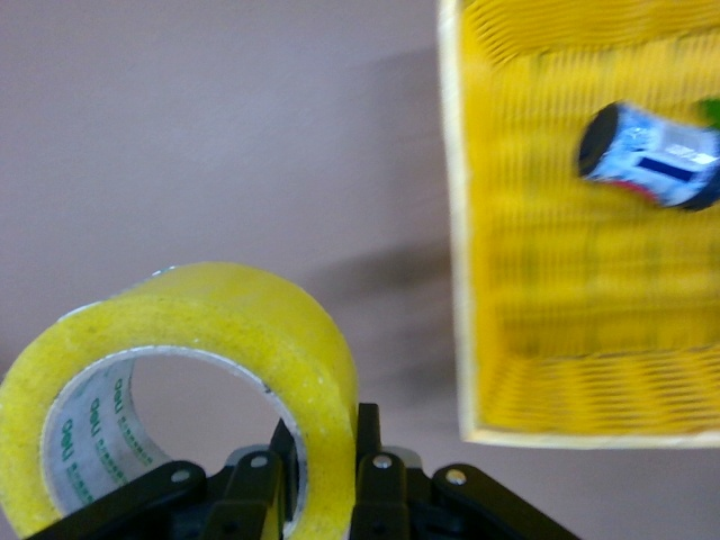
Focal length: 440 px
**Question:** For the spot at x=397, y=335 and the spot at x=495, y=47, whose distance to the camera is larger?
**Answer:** spot at x=397, y=335

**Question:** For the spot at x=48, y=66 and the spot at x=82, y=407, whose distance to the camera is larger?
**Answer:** spot at x=48, y=66

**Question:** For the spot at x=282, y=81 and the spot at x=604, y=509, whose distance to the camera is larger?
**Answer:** spot at x=604, y=509

